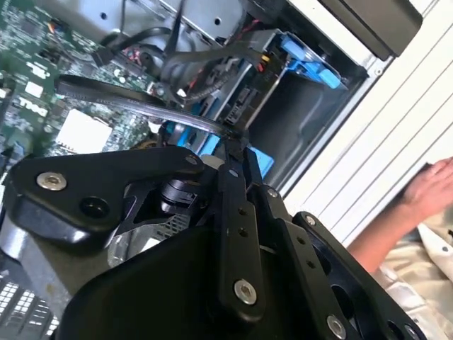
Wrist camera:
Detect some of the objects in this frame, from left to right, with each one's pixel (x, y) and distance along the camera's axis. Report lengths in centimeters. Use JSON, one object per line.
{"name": "green circuit board", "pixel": [38, 122], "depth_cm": 29.7}
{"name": "blue plastic latch", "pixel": [294, 50], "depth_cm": 17.7}
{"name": "blue plastic latch", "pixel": [325, 75], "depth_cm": 18.6}

